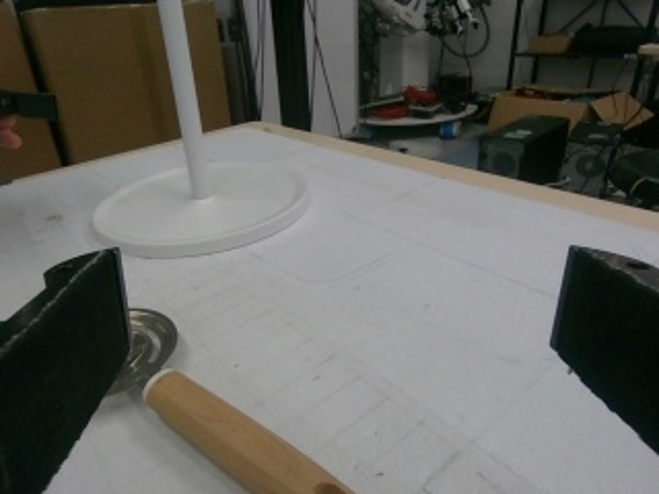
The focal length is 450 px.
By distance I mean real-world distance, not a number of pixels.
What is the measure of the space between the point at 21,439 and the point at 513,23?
140.01 inches

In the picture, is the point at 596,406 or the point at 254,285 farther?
the point at 254,285

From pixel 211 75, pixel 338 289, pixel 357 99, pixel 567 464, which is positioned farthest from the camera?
pixel 357 99

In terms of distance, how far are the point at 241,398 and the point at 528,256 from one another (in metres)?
0.22

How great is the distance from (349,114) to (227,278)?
2.51 metres

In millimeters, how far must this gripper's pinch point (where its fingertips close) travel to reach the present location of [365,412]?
117

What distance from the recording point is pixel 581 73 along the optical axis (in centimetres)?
296.3

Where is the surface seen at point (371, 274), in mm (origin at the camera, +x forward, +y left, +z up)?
(309, -28, -19)

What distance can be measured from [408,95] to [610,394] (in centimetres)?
315.0

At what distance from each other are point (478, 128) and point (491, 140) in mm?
1608

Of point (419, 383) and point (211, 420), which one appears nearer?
point (211, 420)

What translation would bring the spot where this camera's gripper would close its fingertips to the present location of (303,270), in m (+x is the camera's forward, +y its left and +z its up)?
(0.206, 0.018, -0.010)

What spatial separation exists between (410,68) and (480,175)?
2.86 meters

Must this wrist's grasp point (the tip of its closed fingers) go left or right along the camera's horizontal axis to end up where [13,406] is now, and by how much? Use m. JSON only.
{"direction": "left", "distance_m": 0.039}

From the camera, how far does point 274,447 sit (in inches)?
6.75

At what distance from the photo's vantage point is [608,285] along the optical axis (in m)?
0.08

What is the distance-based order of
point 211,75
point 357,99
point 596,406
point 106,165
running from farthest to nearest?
point 357,99
point 211,75
point 106,165
point 596,406

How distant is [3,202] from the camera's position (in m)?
0.49

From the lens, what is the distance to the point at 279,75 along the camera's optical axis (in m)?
1.49

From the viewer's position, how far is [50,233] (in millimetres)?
402

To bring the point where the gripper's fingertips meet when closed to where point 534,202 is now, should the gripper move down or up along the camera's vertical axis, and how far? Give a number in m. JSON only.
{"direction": "up", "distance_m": 0.045}

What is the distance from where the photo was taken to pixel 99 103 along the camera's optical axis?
1768mm

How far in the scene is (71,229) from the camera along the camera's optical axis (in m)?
0.41

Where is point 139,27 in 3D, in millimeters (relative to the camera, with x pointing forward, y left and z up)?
(1784, 789, 910)

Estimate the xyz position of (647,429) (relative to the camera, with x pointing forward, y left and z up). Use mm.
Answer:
(76, -51, -29)

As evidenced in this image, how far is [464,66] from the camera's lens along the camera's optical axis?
3.38 metres

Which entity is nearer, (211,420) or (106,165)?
(211,420)
